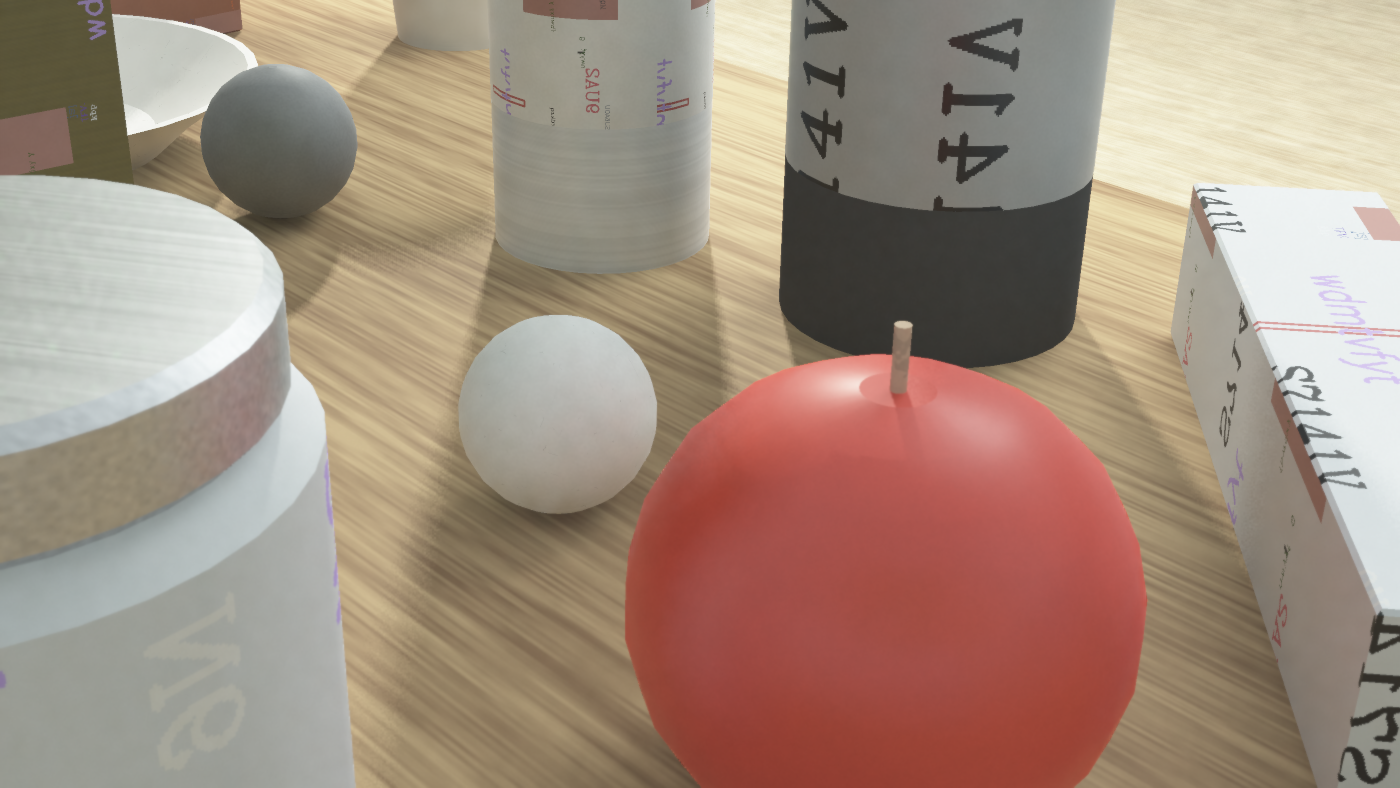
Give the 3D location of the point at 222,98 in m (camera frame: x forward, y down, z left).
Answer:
(0.482, -0.080, 0.130)

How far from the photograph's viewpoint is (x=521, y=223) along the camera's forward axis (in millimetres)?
475

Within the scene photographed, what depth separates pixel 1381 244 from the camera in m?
0.39

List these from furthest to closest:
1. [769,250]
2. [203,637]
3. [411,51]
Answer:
1. [411,51]
2. [769,250]
3. [203,637]

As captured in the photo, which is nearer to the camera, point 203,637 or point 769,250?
point 203,637

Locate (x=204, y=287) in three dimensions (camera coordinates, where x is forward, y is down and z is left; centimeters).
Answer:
(19.2, -1.2, 5.4)

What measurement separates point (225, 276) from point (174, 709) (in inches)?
1.86

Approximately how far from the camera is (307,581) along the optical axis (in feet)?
0.65

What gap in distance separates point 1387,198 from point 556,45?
2.31 meters

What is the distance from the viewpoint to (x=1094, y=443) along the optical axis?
1.287 feet

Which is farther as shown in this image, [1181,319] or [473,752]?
[1181,319]

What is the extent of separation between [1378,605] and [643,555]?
10.9 centimetres

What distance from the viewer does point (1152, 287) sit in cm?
47.2

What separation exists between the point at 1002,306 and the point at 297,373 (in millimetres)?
237

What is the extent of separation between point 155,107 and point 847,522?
0.41 m

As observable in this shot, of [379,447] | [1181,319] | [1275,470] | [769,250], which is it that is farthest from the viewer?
[769,250]

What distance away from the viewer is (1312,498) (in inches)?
11.84

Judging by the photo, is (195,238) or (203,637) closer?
(203,637)

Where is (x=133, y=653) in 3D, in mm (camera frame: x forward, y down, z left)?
(175, 26, 56)

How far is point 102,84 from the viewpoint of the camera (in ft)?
1.29

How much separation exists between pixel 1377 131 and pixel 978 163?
2.61 metres

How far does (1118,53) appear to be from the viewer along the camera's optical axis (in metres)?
3.16

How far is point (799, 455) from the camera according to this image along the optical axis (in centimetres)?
24.3
